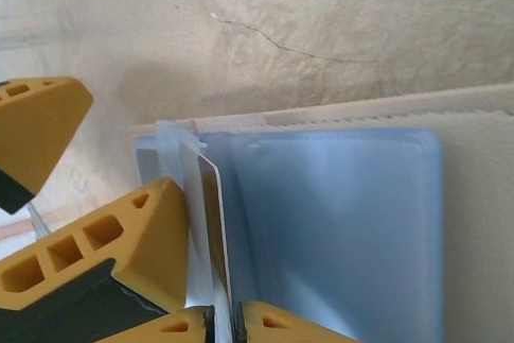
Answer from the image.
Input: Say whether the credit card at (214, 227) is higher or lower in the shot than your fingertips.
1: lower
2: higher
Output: 2
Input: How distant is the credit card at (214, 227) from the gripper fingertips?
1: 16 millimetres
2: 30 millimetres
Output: 2
